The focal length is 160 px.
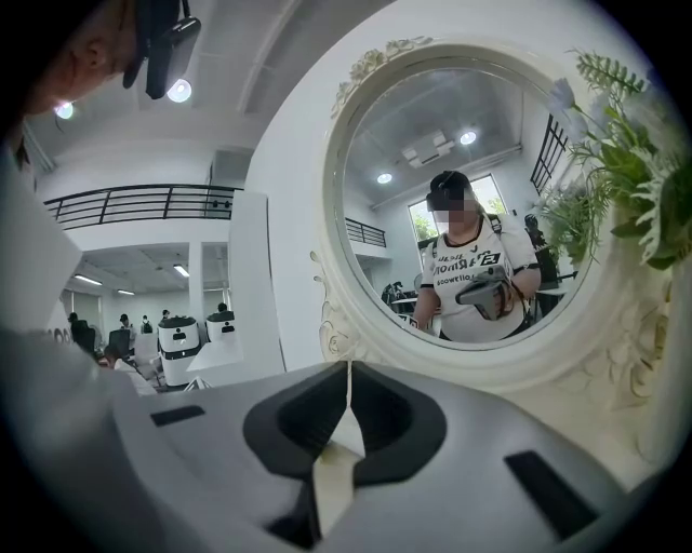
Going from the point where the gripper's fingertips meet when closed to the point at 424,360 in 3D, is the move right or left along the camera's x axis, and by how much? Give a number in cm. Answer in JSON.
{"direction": "right", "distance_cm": 10.8}

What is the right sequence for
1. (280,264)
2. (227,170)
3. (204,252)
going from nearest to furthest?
(280,264) < (204,252) < (227,170)

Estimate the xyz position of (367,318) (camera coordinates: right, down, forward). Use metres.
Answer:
(0.030, 0.063, 0.270)

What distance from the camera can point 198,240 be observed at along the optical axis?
2263mm

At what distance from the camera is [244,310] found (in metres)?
0.905

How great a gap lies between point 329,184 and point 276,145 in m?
1.076

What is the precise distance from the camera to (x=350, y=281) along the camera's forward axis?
0.315m

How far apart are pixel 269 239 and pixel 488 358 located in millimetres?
1177

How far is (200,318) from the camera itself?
85.27 inches

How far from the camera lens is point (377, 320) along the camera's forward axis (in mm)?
268

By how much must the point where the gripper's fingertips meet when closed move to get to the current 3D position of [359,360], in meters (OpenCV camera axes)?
(0.028, 0.103, 0.194)

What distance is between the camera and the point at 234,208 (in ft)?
3.027

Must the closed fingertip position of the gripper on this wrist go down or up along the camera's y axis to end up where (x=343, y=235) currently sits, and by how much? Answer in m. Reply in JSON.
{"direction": "up", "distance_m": 0.152}

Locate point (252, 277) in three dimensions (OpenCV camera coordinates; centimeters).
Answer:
(-62.1, -2.3, 96.4)

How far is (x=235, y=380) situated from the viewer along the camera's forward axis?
800 millimetres

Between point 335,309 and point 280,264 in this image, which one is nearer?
point 335,309

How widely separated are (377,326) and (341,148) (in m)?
0.418

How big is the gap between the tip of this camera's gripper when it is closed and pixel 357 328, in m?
0.188

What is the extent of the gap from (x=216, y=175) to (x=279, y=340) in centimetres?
472.0

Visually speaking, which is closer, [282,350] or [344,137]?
[344,137]

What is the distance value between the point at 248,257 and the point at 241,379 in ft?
2.575

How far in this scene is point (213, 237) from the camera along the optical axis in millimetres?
2417

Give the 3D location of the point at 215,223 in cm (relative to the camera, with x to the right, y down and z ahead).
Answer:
(-246.8, -106.9, 244.6)

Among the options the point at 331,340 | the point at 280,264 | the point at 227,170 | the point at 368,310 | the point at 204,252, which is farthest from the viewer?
the point at 227,170

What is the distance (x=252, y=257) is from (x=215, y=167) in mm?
4422

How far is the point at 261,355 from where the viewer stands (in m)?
0.926
